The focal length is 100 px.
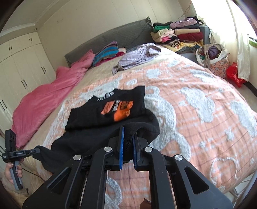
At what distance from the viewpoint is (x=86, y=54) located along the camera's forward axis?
5.962ft

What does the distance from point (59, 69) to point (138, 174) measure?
6.256 feet

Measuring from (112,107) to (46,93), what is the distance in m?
0.84

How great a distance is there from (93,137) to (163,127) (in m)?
0.21

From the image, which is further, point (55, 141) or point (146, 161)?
point (55, 141)

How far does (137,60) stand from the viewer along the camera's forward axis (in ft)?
2.64

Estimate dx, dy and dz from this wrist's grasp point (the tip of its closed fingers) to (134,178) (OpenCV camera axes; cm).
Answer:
(1.3, 12.4, 4.3)

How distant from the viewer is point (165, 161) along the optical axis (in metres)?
0.06

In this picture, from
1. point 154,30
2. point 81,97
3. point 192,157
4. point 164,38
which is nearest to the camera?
point 192,157

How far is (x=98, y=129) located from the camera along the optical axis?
1.059 feet

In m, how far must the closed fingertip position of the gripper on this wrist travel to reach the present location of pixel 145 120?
0.16

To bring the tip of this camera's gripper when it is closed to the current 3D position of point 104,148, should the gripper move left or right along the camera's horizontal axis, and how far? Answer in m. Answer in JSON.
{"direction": "left", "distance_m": 0.021}

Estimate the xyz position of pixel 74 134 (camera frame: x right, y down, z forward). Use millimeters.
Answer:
(-208, 114, 336)

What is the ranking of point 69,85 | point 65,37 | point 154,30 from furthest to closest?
point 65,37 > point 154,30 > point 69,85

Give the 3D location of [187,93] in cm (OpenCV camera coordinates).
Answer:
(21.5, -4.4, 30.8)

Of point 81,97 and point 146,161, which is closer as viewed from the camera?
point 146,161

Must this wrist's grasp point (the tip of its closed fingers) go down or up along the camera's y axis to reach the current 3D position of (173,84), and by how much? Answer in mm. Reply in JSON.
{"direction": "up", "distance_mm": 122}

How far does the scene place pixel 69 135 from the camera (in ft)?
1.12

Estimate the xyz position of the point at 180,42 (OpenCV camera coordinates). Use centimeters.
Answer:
(84.4, -100.7, 117.8)

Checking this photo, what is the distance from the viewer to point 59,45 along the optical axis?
1.84 meters

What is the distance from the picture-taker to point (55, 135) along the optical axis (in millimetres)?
405

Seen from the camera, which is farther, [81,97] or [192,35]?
[192,35]

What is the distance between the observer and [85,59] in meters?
1.65

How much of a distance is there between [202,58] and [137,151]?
60.71 inches

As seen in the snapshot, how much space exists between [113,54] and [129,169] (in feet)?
5.89

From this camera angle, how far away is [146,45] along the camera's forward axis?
876mm

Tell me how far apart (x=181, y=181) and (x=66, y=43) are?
9.725 ft
